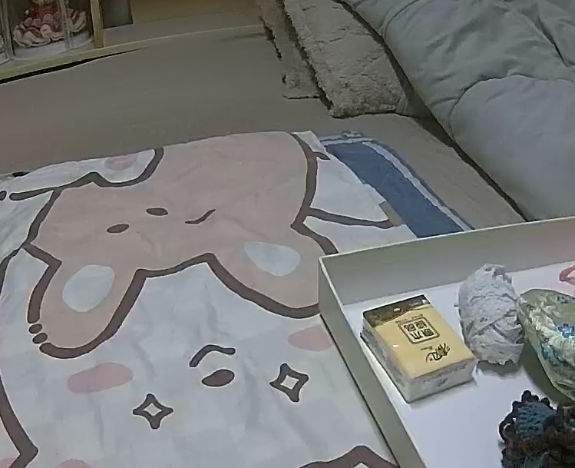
Please report the distance between the lens and the point at 487,176. Give it in cm.
Around 72.6cm.
Please report the distance between the lens and the point at 74,346. Give it in cm.
Around 42.9cm.
Please report the distance between the lens and the point at 335,60. Give it in cm.
Around 90.6cm.
Please report the distance between the lens and the point at 303,420. Give it in cm.
Around 36.8cm.
Please report the distance between the lens and the point at 64,131. Give it in cm.
Around 84.0cm.
Please report the distance between the lens and the point at 118,258. Give it in cm.
Around 52.9cm.
Estimate the camera's range to the point at 484,240. Give it in cm.
Looks like 47.6cm.
